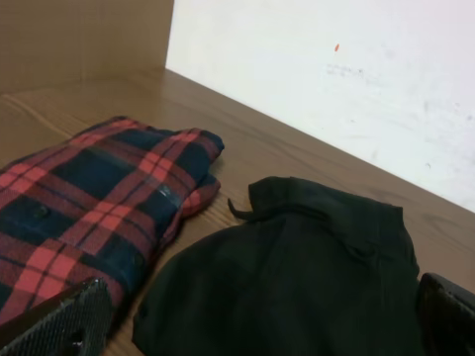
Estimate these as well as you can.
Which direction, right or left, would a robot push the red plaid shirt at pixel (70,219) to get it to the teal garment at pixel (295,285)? right
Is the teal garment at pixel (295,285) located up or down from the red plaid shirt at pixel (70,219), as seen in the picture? down
